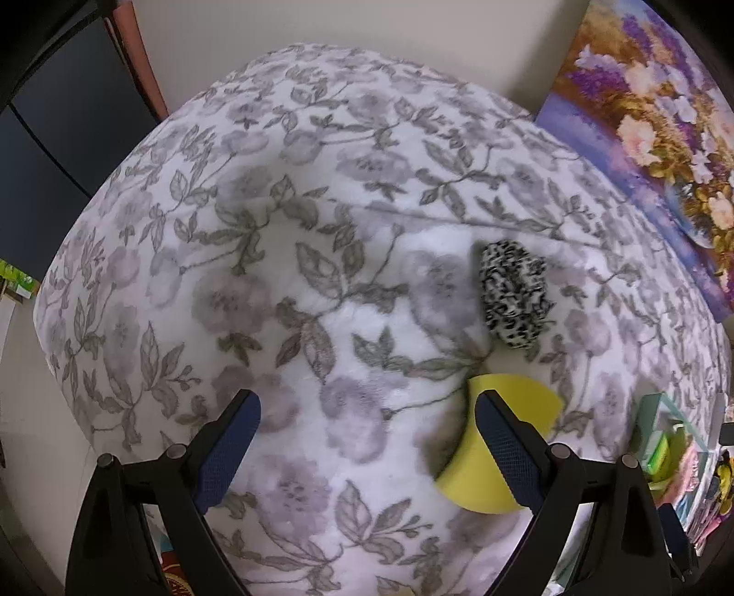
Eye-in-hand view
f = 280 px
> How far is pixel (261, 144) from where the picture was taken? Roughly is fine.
10 inches or so.
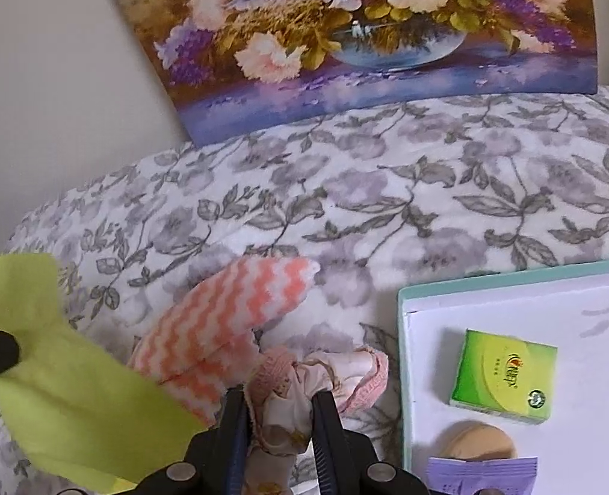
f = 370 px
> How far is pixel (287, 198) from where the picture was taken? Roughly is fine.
15 inches or so.
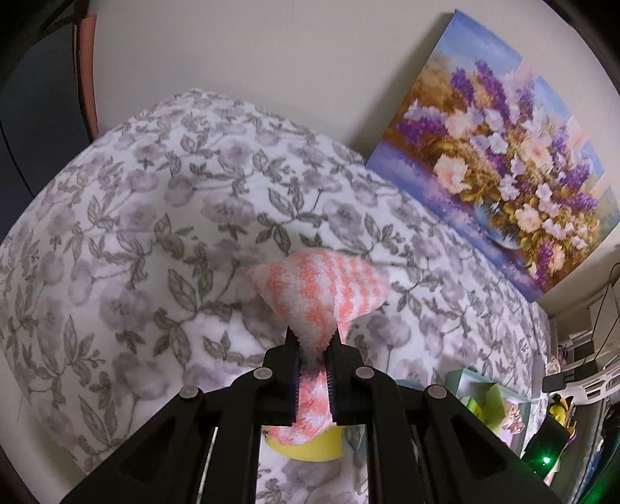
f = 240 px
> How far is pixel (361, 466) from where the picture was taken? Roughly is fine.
8 inches or so.
